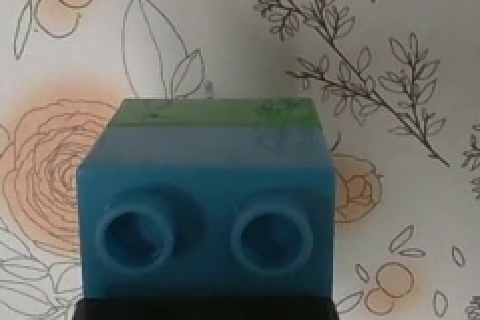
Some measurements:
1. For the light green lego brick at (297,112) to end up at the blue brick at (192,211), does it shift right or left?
left
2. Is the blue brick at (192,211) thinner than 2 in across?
Yes.
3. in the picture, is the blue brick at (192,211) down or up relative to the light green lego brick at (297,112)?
down
